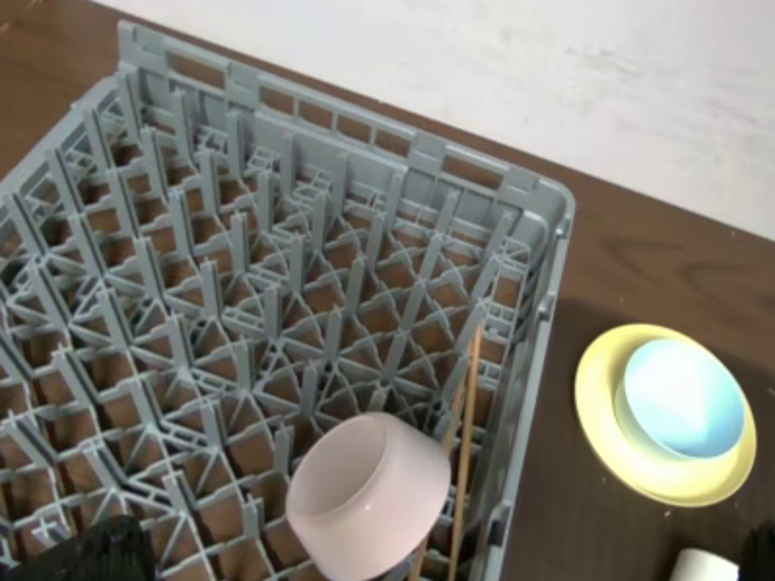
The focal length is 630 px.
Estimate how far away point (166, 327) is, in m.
0.537
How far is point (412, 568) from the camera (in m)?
0.481
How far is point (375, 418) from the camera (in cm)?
44.2
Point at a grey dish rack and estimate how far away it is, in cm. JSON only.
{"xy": [222, 280], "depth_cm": 57.8}
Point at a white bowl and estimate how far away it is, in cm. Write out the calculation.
Position in the image: (368, 492)
Endpoints: (310, 552), (426, 435)
Size in the image = sqrt((426 - 310)**2 + (552 - 435)**2) = 165 px
Physical size ~ 10.7 cm
Distance from the camera = focal length * physical size / size in the image = 630 * 10.7 / 165 = 40.9 cm
